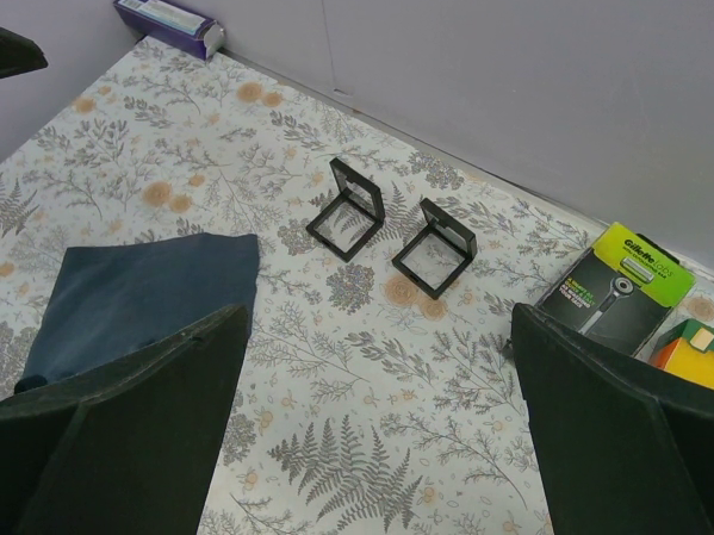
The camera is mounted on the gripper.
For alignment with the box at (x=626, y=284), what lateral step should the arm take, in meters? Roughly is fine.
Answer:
right by 0.23 meters
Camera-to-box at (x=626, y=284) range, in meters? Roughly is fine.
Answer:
0.44 meters
